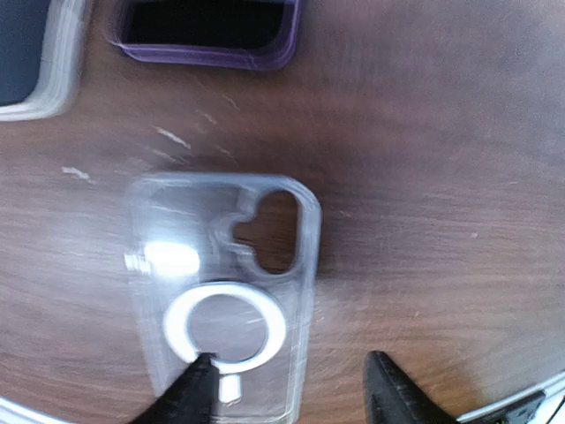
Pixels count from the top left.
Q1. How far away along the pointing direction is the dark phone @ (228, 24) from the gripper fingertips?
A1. around 6.8 centimetres

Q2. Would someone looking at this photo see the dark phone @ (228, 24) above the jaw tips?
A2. yep

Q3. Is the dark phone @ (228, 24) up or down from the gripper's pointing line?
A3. up

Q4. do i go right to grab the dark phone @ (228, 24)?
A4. nope

